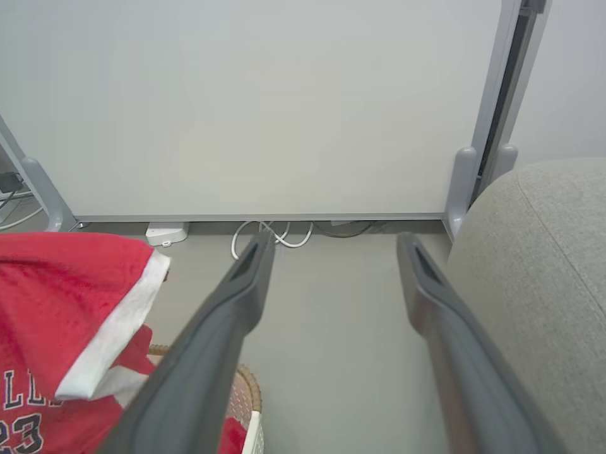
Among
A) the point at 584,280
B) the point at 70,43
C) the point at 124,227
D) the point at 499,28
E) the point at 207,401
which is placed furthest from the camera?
the point at 124,227

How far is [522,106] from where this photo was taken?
515 mm

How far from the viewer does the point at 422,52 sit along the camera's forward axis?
0.484 meters

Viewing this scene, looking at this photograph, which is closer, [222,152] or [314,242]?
[222,152]

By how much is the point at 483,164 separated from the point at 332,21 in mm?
401

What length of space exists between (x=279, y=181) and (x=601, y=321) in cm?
58.5

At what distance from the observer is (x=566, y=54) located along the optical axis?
0.450 meters

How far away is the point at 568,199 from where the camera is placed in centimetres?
25.5

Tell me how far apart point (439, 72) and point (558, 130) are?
0.271 metres

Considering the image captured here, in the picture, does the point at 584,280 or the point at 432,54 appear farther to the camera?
the point at 432,54

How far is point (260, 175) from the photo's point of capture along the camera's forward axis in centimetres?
67.7

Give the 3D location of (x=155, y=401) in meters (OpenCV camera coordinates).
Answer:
(-0.027, 0.032, 0.059)

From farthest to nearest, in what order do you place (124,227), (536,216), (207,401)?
(124,227) > (536,216) > (207,401)

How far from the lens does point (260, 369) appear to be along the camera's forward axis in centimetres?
53.1

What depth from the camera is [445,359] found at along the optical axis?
65 millimetres

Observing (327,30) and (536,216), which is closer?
(536,216)

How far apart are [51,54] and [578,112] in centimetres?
96.5

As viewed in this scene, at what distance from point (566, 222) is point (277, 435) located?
1.492 feet

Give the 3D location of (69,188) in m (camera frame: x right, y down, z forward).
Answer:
(-0.545, -0.091, 0.771)

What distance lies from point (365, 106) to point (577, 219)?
1.322 ft

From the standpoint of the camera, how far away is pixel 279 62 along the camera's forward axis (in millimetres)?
529

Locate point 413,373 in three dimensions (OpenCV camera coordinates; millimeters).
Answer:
(182, 243, 490)

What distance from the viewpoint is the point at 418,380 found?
47.9 cm
